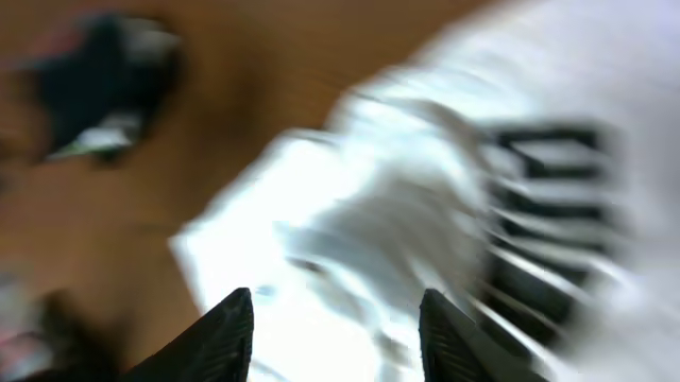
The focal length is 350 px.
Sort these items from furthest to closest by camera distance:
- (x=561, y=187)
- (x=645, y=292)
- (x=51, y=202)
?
(x=51, y=202)
(x=561, y=187)
(x=645, y=292)

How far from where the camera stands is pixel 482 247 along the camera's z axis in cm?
26.9

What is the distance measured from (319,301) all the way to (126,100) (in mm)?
391

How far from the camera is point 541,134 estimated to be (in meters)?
0.268

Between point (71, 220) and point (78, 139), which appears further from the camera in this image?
point (71, 220)

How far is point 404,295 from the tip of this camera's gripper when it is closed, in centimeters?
19.1

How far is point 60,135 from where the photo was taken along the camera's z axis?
0.489m

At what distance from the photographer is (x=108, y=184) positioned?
1.992 feet

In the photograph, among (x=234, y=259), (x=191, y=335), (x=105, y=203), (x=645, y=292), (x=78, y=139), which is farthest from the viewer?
(x=105, y=203)

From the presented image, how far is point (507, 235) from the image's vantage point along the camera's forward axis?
26.2cm

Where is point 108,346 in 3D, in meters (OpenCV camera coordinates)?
(-0.326, 0.225, 0.488)

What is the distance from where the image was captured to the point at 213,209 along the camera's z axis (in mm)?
445

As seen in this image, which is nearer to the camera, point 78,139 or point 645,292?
point 645,292

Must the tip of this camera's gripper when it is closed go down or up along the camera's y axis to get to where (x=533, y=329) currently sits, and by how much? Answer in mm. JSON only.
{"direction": "down", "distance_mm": 63}

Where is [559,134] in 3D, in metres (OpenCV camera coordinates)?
(0.170, -0.042, 0.261)

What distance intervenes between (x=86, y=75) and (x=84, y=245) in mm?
291

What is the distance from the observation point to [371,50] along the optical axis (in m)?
0.377

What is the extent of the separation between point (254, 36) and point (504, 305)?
459 millimetres

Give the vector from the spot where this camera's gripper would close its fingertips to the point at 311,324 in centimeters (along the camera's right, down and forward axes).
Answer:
(-2.2, 8.2, 20.4)

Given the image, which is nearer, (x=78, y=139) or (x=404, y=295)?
(x=404, y=295)

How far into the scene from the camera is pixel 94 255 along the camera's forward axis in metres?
0.572

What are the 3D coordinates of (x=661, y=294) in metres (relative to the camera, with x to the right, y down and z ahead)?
(0.199, 0.065, 0.210)

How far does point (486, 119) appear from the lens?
29.3cm

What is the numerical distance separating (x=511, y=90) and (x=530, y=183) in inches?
3.23

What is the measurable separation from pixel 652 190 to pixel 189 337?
28.6 cm

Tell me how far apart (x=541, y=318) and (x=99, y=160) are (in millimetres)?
726

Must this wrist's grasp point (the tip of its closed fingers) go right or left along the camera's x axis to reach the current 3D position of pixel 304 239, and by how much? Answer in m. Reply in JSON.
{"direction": "left", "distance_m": 0.030}
